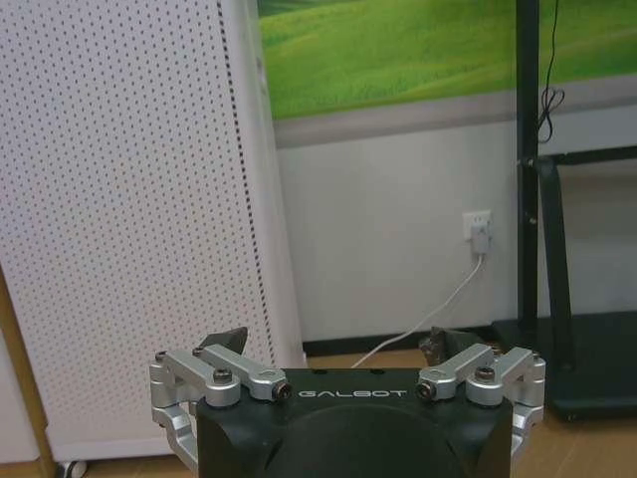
Estimate the camera's range to the surface at column 509, row 288. (in centimeters) Spell it out.
Answer:
one hundred twenty-three centimetres
Is the surface at column 491, row 285 more than 60 centimetres from where the picture was taken?
Answer:
yes
Between the surface at column 549, row 173 and the surface at column 192, row 134, which is nearer the lens?
Answer:
the surface at column 192, row 134
What's the depth of the surface at column 51, row 264 in this frame (centimeters)? Spell it out.
Answer:
seventy-seven centimetres
